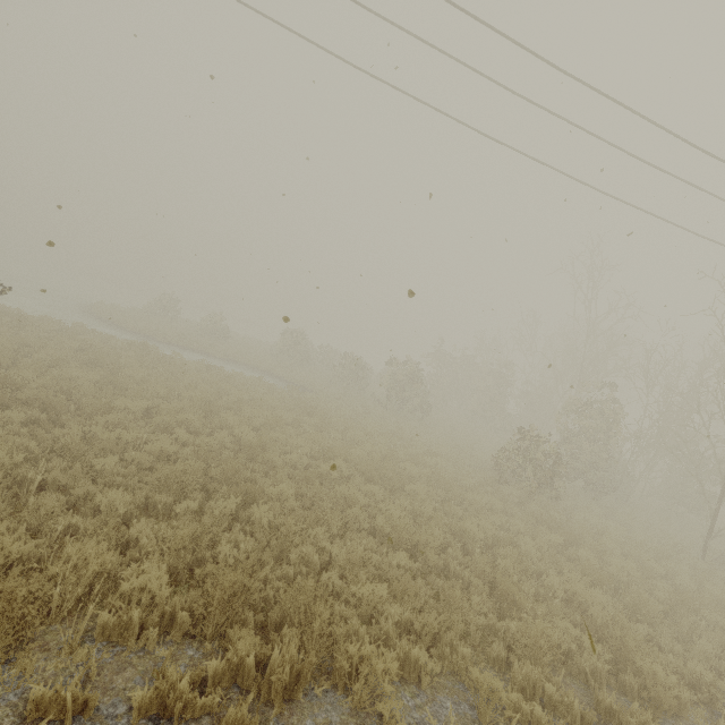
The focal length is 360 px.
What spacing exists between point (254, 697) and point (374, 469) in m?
6.82

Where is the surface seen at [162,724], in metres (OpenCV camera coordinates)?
(-1.79, 3.25, 3.25)

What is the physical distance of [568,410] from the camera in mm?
16281

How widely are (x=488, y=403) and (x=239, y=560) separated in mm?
23811

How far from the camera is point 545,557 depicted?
8555mm

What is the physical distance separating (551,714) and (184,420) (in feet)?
30.9

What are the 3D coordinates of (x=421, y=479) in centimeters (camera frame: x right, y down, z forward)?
(185, 365, 1128)

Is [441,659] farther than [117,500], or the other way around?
[117,500]

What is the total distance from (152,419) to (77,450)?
2526mm

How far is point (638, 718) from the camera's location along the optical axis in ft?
15.2

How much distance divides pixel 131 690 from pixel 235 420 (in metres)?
7.67

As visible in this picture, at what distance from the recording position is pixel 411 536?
24.0 feet

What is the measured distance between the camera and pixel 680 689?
5.41m

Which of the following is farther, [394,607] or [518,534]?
[518,534]

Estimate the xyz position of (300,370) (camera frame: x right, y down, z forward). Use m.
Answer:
(-4.58, 0.63, 26.88)

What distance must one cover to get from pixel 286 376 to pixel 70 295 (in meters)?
23.0

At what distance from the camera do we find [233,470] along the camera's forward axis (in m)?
7.76

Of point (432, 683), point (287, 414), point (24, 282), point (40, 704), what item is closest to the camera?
point (40, 704)

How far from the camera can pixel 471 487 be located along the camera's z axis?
12633mm

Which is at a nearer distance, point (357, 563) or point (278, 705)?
point (278, 705)

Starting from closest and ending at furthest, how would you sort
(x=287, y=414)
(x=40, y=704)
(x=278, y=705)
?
(x=40, y=704), (x=278, y=705), (x=287, y=414)

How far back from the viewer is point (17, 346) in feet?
39.3
